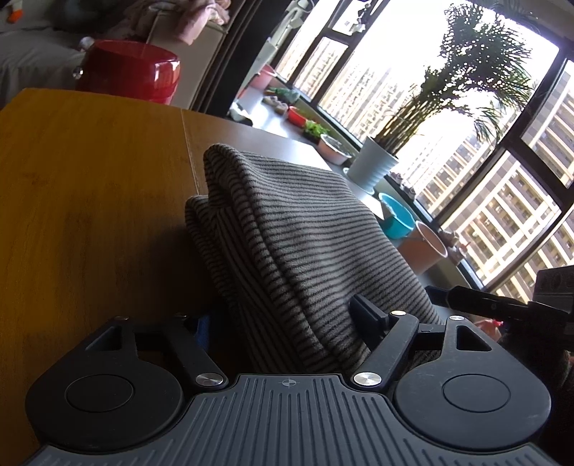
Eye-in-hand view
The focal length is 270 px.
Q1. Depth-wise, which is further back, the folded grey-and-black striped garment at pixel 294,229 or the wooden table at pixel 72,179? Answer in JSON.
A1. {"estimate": "wooden table"}

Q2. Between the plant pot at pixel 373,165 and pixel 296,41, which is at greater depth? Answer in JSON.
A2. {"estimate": "pixel 296,41"}

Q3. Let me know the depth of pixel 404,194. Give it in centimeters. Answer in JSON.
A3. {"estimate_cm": 206.1}

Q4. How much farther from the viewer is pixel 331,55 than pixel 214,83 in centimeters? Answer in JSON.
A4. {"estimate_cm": 174.2}

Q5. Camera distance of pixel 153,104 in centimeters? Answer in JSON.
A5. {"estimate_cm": 32.8}

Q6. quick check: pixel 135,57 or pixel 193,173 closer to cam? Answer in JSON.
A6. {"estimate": "pixel 193,173"}

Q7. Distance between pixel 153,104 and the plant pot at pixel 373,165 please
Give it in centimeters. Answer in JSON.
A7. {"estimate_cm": 182.1}

